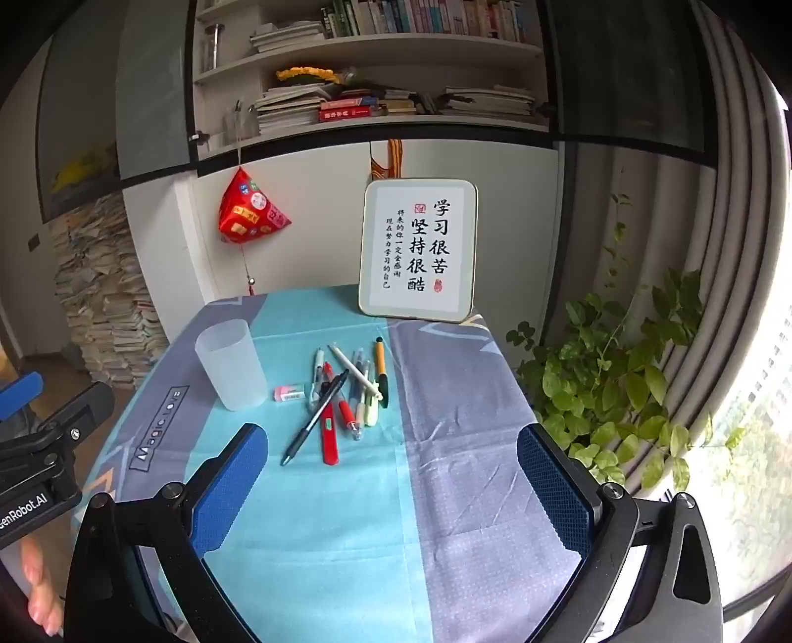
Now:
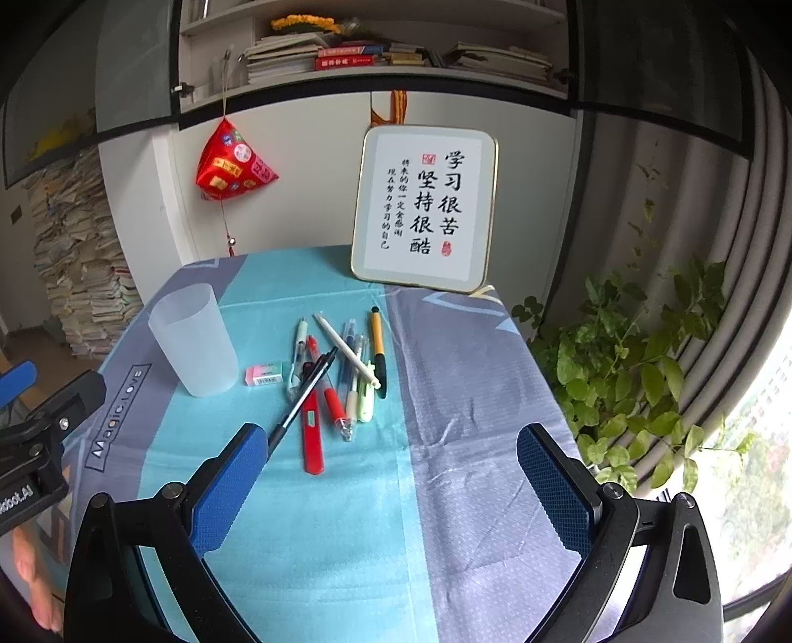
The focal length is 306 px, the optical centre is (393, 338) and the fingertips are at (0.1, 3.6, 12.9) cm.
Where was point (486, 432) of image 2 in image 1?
[468, 431]
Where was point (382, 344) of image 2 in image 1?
[385, 367]
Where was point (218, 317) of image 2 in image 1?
[251, 347]
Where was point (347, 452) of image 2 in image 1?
[357, 448]
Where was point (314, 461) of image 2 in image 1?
[331, 455]
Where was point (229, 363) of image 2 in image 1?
[260, 383]
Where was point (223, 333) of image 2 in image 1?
[255, 359]
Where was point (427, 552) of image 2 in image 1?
[418, 521]
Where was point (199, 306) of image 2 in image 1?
[238, 337]
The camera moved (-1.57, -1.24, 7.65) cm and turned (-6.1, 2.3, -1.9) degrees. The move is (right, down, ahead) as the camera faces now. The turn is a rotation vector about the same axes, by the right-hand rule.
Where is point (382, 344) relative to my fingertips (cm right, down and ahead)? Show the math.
Match in image 1: (385, 367)
Lens distortion: small
Corrected for the turn = (385, 367) rotated by (6.1, -2.3, 1.9) degrees = (372, 334)
Disparity in x = 372 - 382 = -10 px
Pixels from centre = 372 - 393 = -21 px
Depth = (focal length * move right - pixels from centre * move ahead) / disparity = (306 * (-1.57) - (-21) * 7.65) / (-10) = (-480.42 - (-160.65)) / (-10) = -319.77 / (-10) = 32.0 cm
Right of the camera = (x - centre x) * depth / focal length = (382 - 393) * 32.0 / 306 = -1.2 cm
Down from the camera = (y - centre y) * depth / focal length = (344 - 338) * 32.0 / 306 = 0.6 cm
Offset = (right, down, depth) - fingertips = (-1.2, 0.6, 32.0) - (0.1, 3.6, 12.9) = (-1.3, -3.0, 19.1) cm
Between the fingers? no
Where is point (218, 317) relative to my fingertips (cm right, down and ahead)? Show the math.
Match in image 1: (251, 347)
Lens distortion: too large to triangulate
Depth: about 25.2 cm
Right of the camera: about -16.5 cm
Down from the camera: about -1.9 cm
Offset = (right, down, depth) - fingertips = (-16.5, -1.9, 25.2) - (0.1, 3.6, 12.9) = (-16.6, -5.5, 12.3) cm
Between the fingers? no
